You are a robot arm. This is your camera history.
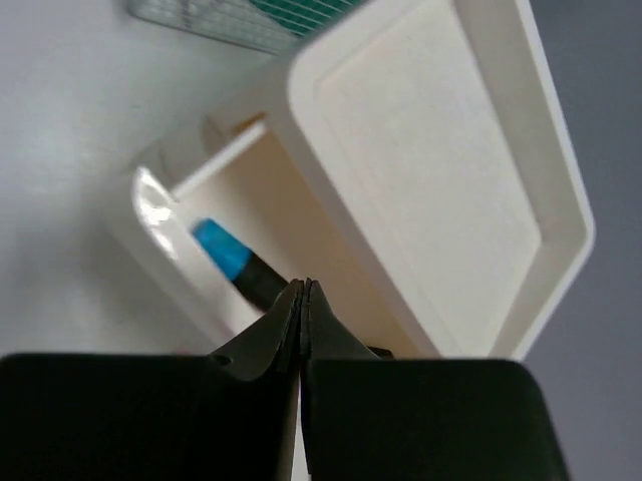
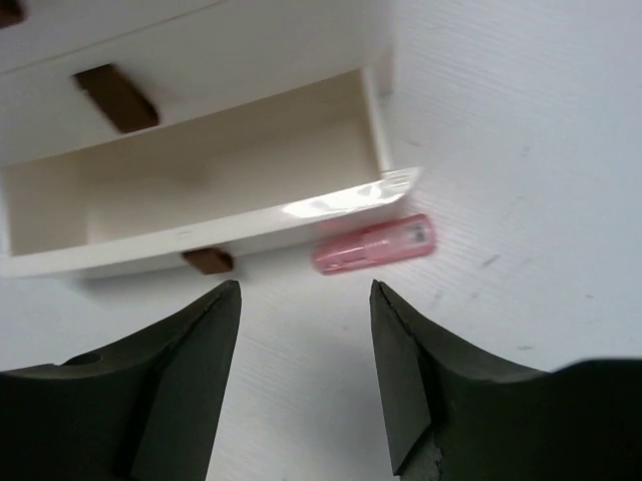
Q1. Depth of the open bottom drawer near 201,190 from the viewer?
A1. Maybe 302 millimetres.

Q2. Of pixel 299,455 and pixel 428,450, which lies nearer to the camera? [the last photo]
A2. The closer one is pixel 428,450.

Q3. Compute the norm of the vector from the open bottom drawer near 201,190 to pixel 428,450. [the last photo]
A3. Approximately 267 millimetres.

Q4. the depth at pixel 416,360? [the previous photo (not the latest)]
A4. That's 34 millimetres.

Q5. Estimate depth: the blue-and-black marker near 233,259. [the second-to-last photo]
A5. The blue-and-black marker near 233,259 sits about 236 millimetres away.

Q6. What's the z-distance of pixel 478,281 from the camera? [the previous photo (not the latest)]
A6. The camera is 294 millimetres from pixel 478,281.

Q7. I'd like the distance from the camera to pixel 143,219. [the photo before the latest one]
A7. Roughly 158 millimetres.

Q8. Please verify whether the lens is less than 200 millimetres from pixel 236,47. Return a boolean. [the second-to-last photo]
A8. False

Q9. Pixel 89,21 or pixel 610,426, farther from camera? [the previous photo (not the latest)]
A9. Pixel 610,426 is deeper.

